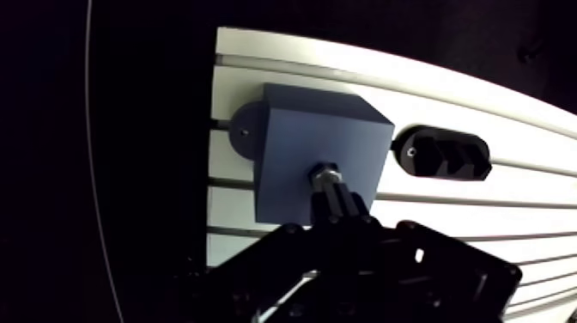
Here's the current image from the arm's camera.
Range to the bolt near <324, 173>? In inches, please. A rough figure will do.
About 7 inches from the camera.
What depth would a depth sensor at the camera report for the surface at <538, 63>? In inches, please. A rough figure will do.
9 inches or so.
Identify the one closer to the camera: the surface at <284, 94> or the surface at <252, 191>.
Closer: the surface at <284, 94>
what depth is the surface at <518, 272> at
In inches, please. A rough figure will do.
About 4 inches.
